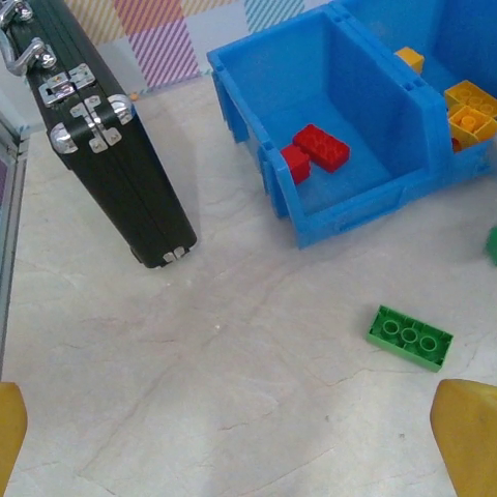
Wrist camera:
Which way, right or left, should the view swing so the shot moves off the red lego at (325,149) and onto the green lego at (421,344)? right
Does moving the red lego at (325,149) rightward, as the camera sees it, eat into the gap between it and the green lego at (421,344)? yes
